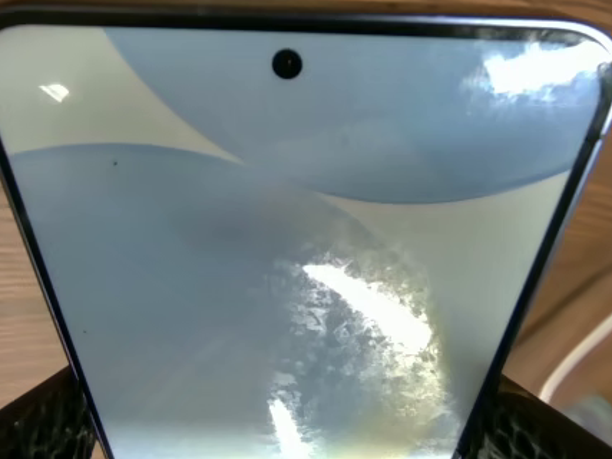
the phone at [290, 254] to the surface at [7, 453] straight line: 4.8 centimeters
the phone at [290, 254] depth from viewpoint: 7.0 centimeters
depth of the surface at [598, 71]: 5.6 centimeters
